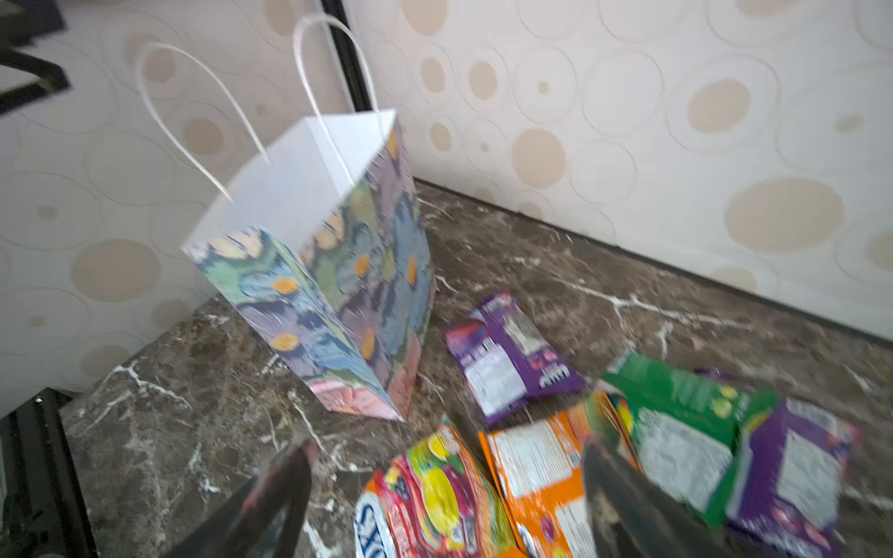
Would pushing the orange packet at x=531, y=454 toward the gripper mean moving it rightward in the camera's view? -> No.
To push the bag at x=308, y=242 off the farther of the photo's left and right edges, which side of it do I poke, right or left? -> Left.
